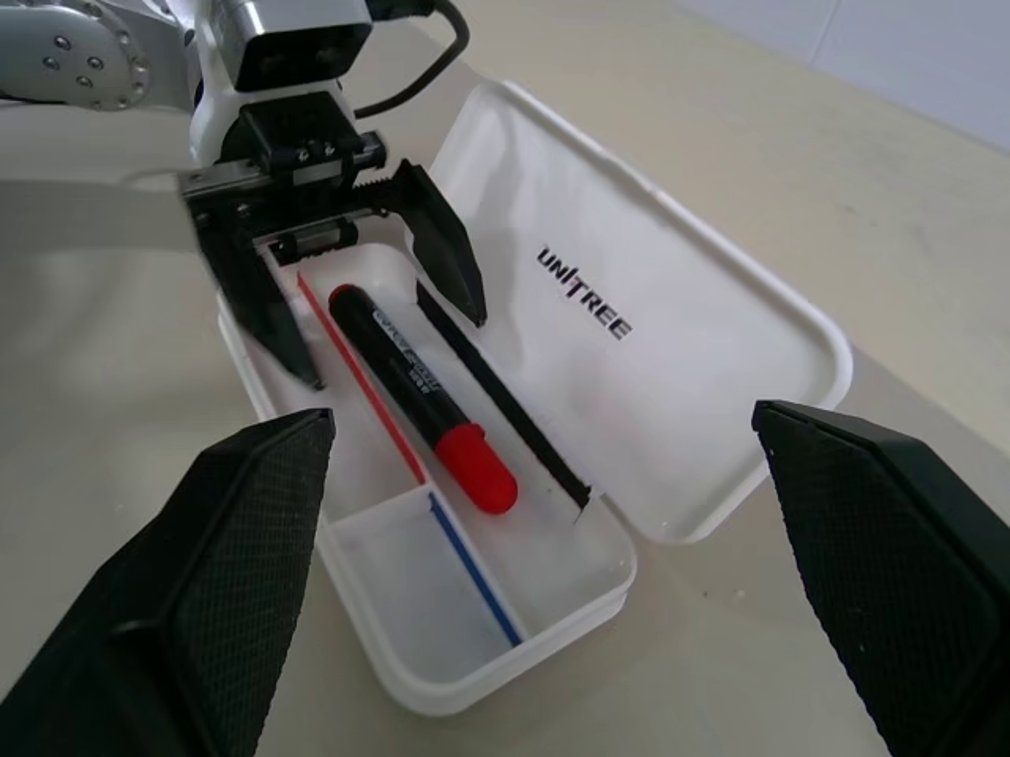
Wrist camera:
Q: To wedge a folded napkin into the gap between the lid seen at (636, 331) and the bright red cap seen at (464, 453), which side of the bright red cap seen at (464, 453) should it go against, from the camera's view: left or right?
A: Right.
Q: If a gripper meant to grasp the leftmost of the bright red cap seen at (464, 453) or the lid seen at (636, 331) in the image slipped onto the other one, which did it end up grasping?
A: The lid.
